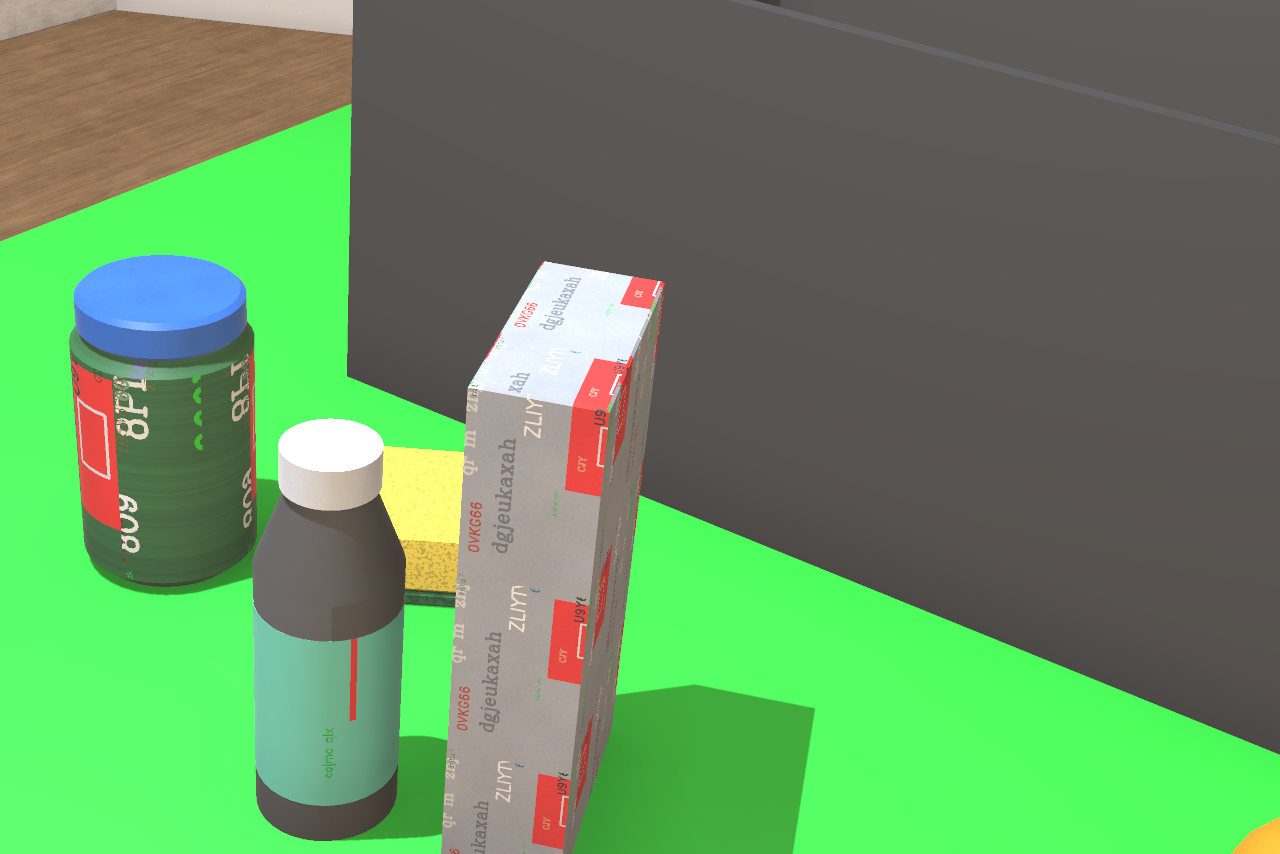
distance camera to the box at pixel (546, 557) (centimeters) = 46.4
foreground pick, the bottle at pixel (328, 637) vs the jar at pixel (165, 418) = bottle
distance from camera to the spot at (265, 33) (centimeters) = 403.2
the spot at (113, 341) depth estimate (centimeters) = 58.8
the spot at (251, 520) to the box at pixel (546, 557) straight line (centimeters) = 22.6
estimated depth of the spot at (1051, 547) (centimeters) = 63.8
